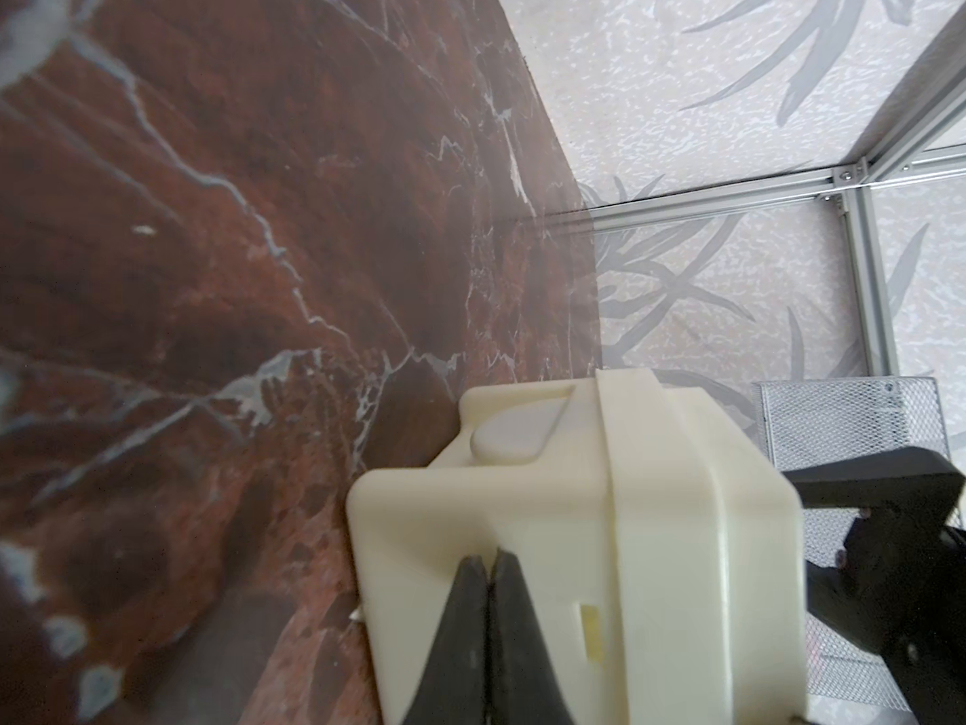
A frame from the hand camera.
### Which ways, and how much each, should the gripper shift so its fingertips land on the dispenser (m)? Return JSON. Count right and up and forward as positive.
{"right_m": 0.018, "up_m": 0.009, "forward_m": 0.003}

